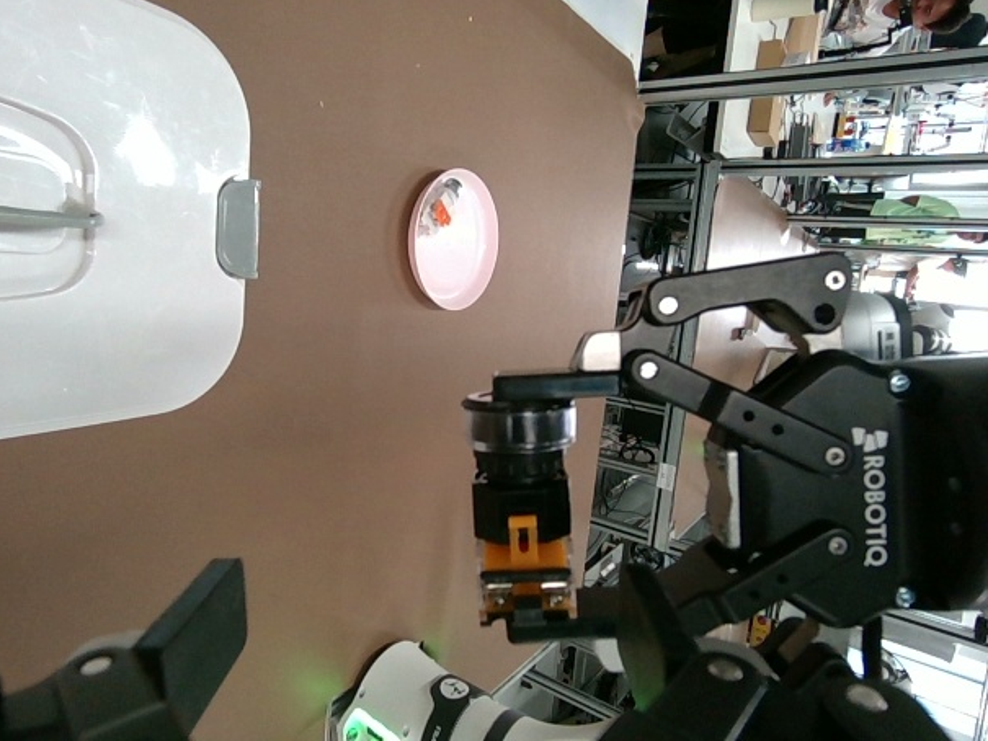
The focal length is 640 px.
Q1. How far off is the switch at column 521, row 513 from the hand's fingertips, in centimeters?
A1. 3.8 centimetres

